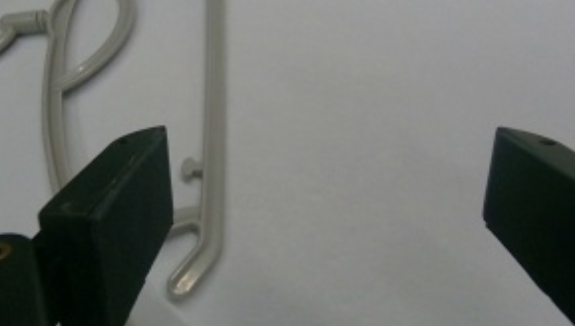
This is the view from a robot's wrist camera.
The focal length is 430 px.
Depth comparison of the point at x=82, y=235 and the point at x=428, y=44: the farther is the point at x=428, y=44.
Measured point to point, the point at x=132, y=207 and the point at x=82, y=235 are 13mm apart.
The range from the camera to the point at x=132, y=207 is 79mm.
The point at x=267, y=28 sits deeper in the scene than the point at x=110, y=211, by 194mm.
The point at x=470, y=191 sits 209mm from the camera.
